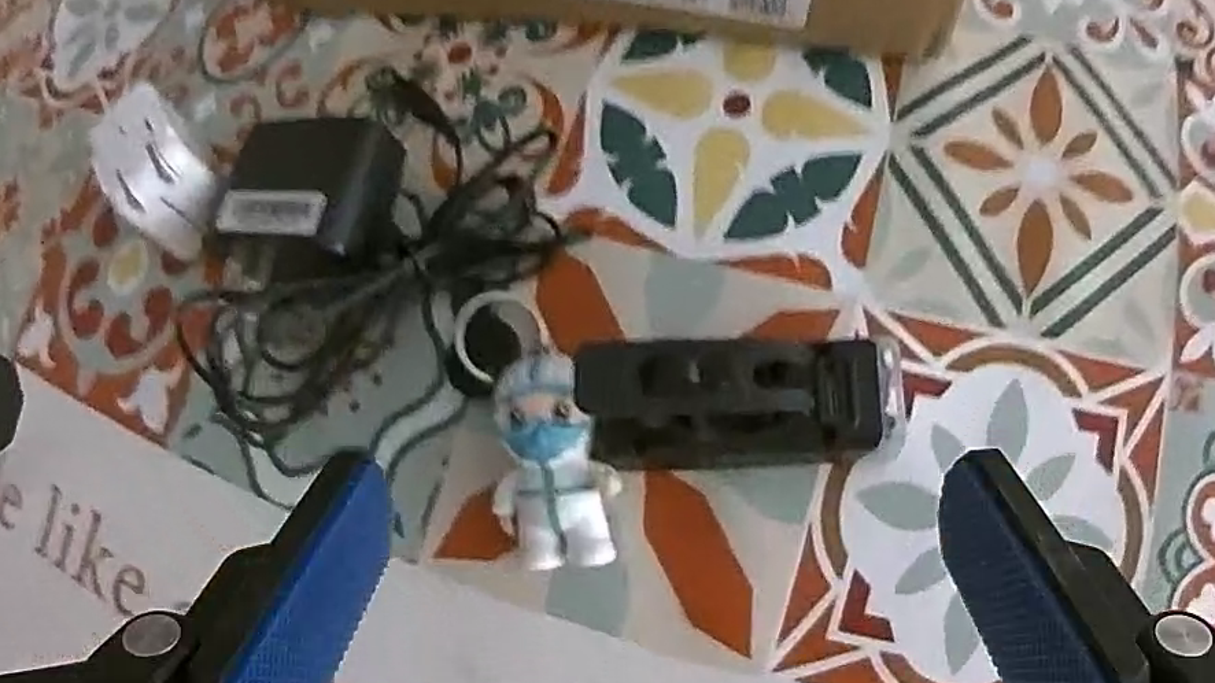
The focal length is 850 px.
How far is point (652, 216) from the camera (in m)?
0.23
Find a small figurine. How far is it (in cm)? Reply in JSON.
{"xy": [557, 497], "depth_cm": 18.8}
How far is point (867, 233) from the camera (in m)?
0.23
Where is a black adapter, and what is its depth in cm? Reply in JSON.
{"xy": [313, 188], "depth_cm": 21.3}
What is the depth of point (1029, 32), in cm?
24.7
